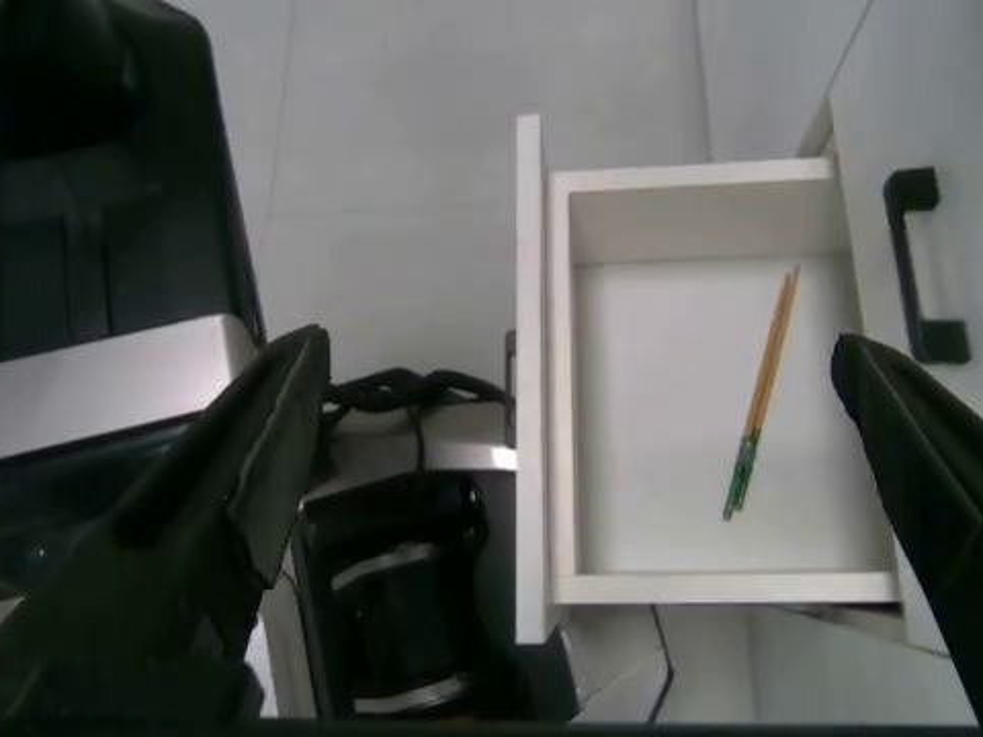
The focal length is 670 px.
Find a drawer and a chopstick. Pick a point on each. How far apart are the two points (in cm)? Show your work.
Drawer: at (658, 248), depth ≈ 60.6 cm
Chopstick: at (777, 334), depth ≈ 61.5 cm
Difference across the image ≈ 13.5 cm
Depth difference = 61.5 - 60.6 = 0.9 cm
Distance = √(difference across the image² + depth difference²) = √(13.5² + 0.9²) = 13.5 cm
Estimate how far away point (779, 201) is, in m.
0.520
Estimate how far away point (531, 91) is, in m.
1.194
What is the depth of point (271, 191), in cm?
124.0
